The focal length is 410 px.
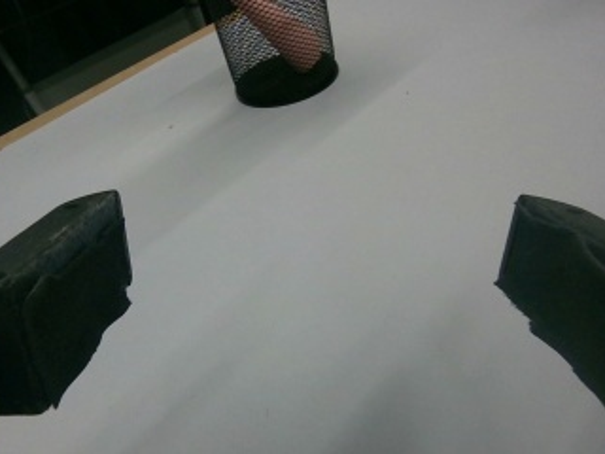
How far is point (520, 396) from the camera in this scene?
129mm

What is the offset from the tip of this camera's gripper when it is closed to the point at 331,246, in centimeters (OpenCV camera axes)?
(0.8, 0.7, 7.9)

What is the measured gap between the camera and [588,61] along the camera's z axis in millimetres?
259

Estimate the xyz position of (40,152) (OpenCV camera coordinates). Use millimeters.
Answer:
(-221, -63, 335)

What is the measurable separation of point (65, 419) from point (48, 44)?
5.754 feet

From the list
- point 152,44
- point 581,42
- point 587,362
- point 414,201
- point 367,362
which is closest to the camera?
point 587,362

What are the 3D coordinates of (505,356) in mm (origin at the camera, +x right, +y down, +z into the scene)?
(68, 43, 139)

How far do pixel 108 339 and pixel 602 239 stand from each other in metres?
0.178

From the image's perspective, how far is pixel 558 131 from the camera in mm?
217

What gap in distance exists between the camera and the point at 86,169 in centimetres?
29.6

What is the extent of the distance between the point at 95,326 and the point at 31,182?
0.279 metres

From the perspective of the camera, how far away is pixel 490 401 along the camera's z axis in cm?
13.0

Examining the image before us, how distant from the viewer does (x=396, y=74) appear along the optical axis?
0.298 metres

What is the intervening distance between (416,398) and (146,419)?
9.6 cm

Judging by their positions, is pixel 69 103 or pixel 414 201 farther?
pixel 69 103

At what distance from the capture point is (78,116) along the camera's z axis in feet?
1.226

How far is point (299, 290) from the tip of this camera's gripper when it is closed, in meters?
0.069

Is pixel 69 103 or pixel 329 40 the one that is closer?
pixel 329 40

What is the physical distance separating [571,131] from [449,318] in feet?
0.438

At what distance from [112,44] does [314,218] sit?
1.785 m

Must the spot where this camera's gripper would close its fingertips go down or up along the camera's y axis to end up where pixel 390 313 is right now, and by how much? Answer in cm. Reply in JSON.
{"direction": "down", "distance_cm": 3.1}

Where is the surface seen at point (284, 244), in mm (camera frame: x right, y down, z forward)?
(-9, 9, 197)

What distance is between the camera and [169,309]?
0.182 metres

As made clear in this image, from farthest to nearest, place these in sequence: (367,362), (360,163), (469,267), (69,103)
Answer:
(69,103) → (360,163) → (469,267) → (367,362)

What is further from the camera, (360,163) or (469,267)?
(360,163)

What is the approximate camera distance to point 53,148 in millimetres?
335

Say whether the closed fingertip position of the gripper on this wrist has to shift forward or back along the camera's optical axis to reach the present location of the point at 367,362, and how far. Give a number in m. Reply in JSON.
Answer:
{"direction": "forward", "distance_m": 0.035}
